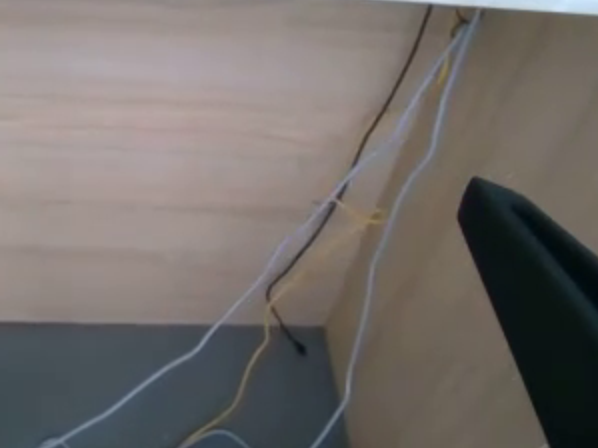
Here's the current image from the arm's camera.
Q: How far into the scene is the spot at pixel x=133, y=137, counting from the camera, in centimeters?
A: About 91.6 centimeters from the camera.
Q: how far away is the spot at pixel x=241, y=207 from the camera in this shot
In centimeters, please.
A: 105.7 centimeters.
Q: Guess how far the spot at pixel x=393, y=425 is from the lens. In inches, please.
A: Looks like 41.2 inches.
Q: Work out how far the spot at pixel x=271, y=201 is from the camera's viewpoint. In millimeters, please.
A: It's roughly 1061 millimeters from the lens.
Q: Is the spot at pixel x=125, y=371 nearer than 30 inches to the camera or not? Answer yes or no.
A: No
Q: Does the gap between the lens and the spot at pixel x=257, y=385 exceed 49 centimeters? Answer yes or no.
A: Yes
